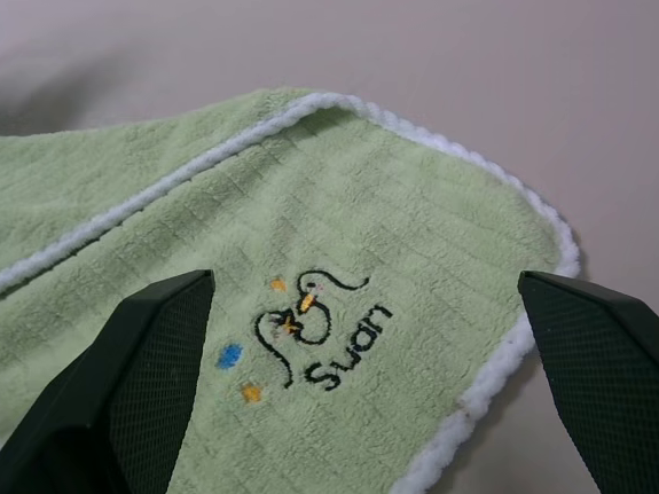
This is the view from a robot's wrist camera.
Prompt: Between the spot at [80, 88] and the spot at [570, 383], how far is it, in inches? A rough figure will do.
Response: Approx. 14 in

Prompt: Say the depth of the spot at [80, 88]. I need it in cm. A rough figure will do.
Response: Approx. 31 cm

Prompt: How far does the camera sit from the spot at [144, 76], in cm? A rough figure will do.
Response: Approx. 30 cm

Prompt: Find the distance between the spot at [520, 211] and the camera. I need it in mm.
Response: Approx. 180 mm

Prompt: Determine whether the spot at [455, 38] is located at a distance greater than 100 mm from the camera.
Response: Yes

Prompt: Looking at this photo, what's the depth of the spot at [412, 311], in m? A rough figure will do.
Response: Approx. 0.17 m

